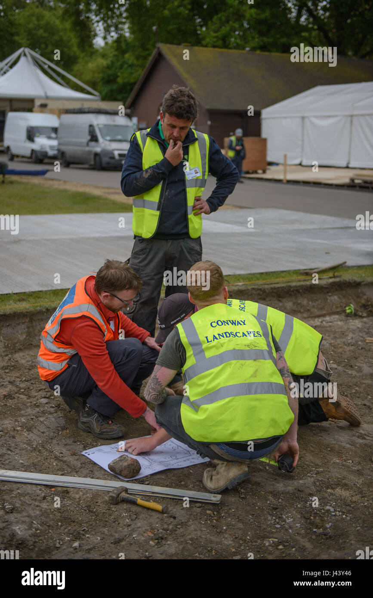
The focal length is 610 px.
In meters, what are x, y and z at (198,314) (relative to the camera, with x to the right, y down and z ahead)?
(0.06, 0.08, 3.22)

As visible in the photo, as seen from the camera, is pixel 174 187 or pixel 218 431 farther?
pixel 174 187

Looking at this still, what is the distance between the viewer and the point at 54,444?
13.1 feet

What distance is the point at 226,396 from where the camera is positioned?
10.2 feet

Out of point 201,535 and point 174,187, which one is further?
point 174,187

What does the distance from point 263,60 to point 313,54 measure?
29.6ft

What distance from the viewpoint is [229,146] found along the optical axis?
22078mm

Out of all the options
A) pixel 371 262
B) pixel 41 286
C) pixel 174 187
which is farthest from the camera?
pixel 371 262

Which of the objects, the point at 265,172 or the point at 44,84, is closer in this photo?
the point at 265,172

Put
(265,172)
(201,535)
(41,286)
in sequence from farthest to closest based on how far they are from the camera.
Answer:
(265,172) → (41,286) → (201,535)

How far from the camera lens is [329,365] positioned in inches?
221

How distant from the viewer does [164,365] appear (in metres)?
3.35

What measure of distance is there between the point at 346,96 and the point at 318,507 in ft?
86.0

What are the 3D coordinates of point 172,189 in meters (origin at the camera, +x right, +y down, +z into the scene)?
(-0.11, -0.84, 4.69)

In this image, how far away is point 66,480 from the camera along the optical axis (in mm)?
3488

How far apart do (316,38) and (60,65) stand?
38419 millimetres

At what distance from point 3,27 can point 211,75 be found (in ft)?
86.3

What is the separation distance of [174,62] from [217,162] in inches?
1247

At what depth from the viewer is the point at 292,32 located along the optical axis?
43.8 meters

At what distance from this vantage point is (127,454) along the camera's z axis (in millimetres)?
3854

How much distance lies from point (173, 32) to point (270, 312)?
4636cm

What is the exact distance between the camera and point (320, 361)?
401 centimetres

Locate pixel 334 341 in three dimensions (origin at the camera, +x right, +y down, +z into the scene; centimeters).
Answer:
(151, 44, 624)
